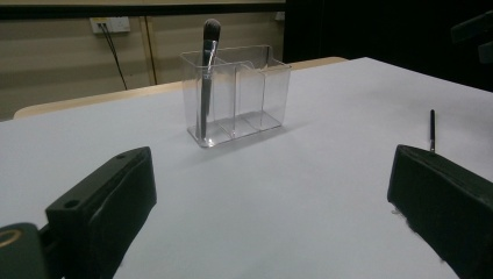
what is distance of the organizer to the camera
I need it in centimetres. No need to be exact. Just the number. 30
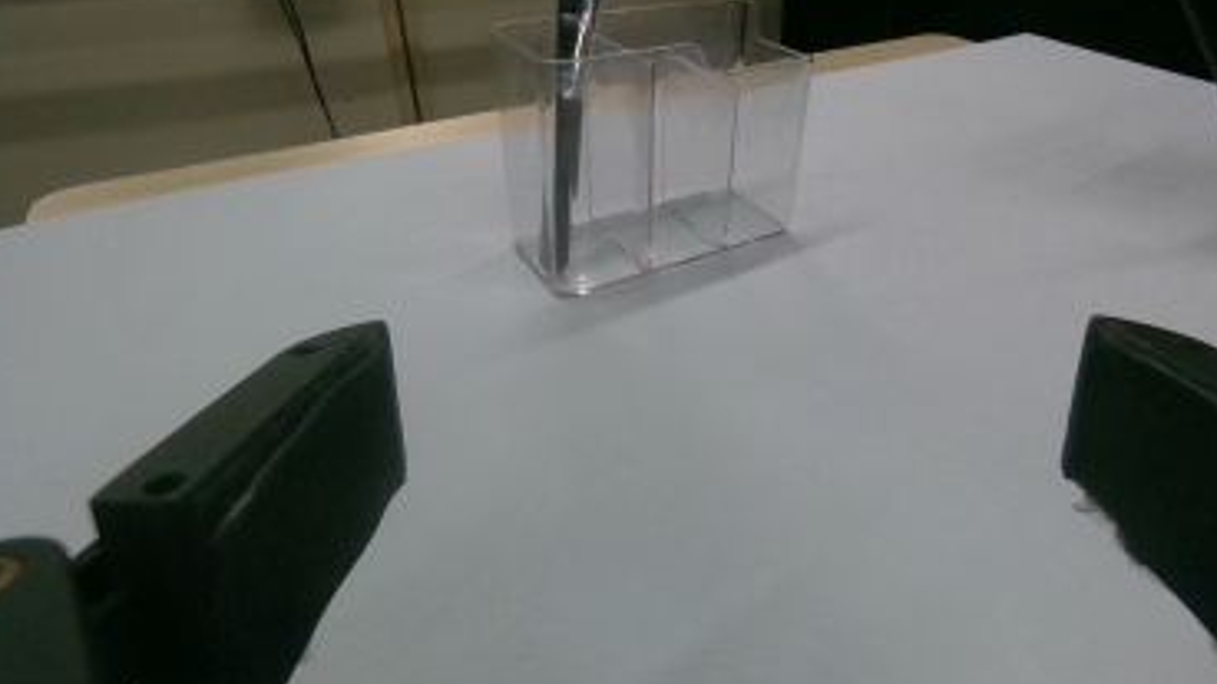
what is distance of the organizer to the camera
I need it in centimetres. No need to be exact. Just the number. 28
